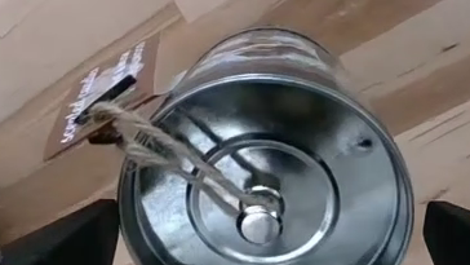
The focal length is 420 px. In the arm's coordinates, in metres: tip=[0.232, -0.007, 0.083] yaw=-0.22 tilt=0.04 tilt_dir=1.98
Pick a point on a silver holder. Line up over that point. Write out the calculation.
Silver holder: at (265, 215)
Going straight down, the gripper lands at: (270, 224)
Offset right in the image ≈ -0.001 m
Offset up in the image ≈ 0.005 m
Image right, in the arm's axes = (cos(yaw), sin(yaw)) = (cos(-0.22), sin(-0.22)) = (0.976, -0.218)
Image up, in the arm's axes = (-sin(yaw), cos(yaw)) = (0.218, 0.976)
Move = offset right * image right + offset up * image up = -0.001 * (0.976, -0.218) + 0.005 * (0.218, 0.976) = (0.000, 0.005) m
Target = tip + move = (0.232, -0.007) + (0.000, 0.005) = (0.232, -0.002) m
Length of the move = sqrt(0.000^2 + 0.005^2) = 0.005 m
Lined up to begin with (within 0.02 m)? 0.005 < 0.02, so yes
